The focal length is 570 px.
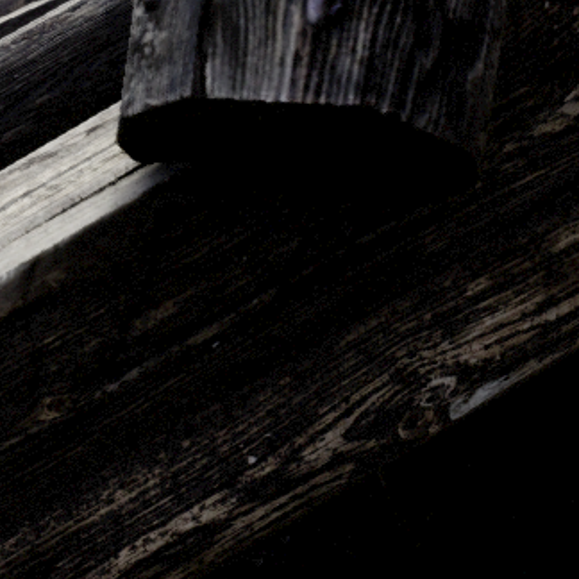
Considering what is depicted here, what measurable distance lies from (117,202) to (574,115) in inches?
29.8

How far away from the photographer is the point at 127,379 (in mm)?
851

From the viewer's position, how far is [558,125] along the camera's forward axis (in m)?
1.00

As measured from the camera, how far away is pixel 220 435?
3.15 ft

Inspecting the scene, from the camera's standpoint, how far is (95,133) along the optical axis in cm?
101

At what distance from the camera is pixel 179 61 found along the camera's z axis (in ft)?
1.79

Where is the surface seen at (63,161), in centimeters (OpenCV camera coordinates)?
(-39, -21, 95)

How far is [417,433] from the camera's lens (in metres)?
1.09

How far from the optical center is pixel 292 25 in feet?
1.71

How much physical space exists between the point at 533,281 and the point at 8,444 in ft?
3.04

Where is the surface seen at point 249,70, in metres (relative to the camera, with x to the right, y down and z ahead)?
(-0.04, -0.19, 0.52)

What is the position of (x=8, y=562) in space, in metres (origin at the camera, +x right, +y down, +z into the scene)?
(-0.47, 0.46, 0.89)

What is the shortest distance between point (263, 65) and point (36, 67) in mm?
1873

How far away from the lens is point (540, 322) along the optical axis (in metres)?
1.08

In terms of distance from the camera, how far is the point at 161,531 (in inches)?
37.0

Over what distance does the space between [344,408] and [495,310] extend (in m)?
0.32
